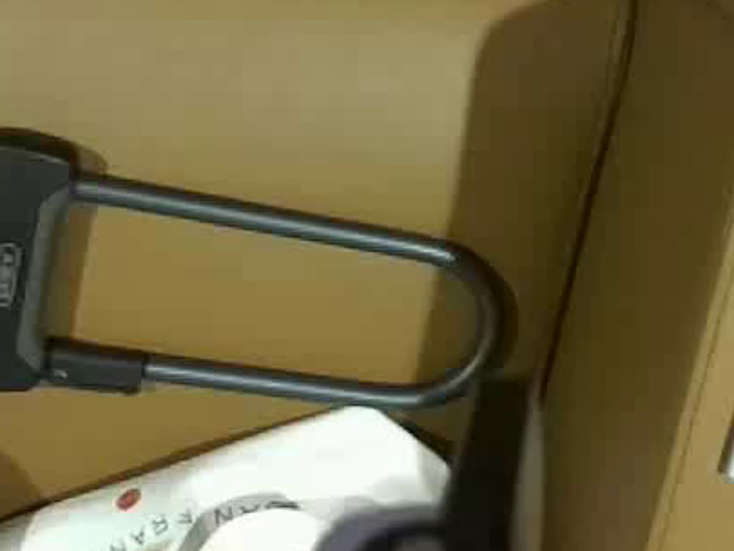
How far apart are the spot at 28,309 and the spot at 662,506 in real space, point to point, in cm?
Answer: 35.1 centimetres
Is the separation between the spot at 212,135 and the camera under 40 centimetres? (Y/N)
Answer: N
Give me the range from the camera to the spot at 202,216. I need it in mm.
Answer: 750 millimetres
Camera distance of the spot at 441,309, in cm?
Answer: 78.9 centimetres
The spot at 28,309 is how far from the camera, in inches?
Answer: 29.1 inches
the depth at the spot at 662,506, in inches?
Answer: 22.7 inches
